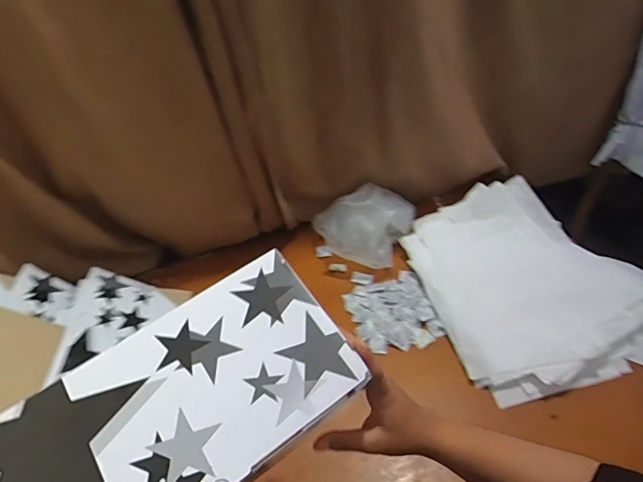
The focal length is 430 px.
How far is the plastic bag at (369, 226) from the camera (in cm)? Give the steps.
Edges: (311, 221), (392, 261)
Physical span ≈ 20.2 cm
Apparent span = √((392 − 311)² + (261 − 221)²) = 90 px
Distance from the camera = focal length × physical span ÷ apparent span = 430 × 20.2 ÷ 90 = 96.5 cm
